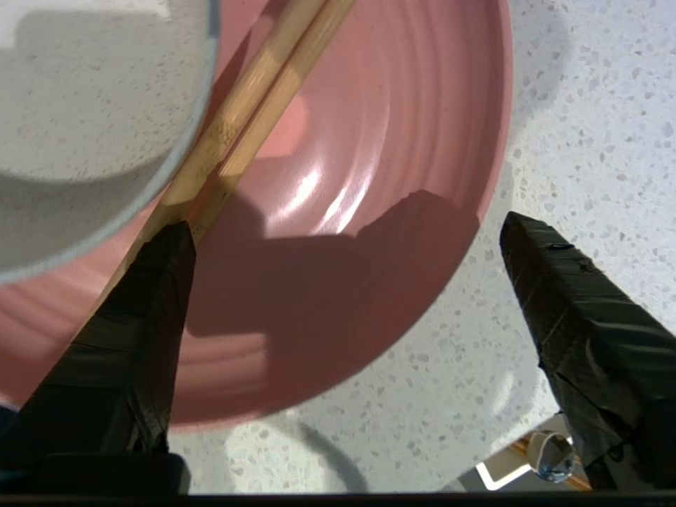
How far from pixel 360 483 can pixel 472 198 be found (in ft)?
0.426

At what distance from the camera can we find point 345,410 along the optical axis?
189 millimetres

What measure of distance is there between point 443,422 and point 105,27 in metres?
0.194

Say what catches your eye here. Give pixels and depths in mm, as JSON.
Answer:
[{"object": "cream-white bowl", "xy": [22, 119], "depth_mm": 133}, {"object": "plate", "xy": [388, 141], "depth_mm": 163}]

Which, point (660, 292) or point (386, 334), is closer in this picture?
point (386, 334)

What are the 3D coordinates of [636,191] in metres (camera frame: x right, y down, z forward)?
(0.124, -0.026, 0.200)

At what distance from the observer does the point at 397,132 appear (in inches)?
6.36

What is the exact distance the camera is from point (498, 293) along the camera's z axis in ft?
0.638

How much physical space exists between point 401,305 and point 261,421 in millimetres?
77

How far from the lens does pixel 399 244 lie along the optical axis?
162 millimetres

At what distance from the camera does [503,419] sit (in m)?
0.204

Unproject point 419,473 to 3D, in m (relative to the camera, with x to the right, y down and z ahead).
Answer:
(0.035, 0.096, 0.200)

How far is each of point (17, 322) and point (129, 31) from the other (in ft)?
0.318

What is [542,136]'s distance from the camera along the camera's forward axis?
0.612ft

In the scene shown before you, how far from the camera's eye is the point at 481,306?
0.194m

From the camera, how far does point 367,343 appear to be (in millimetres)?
154
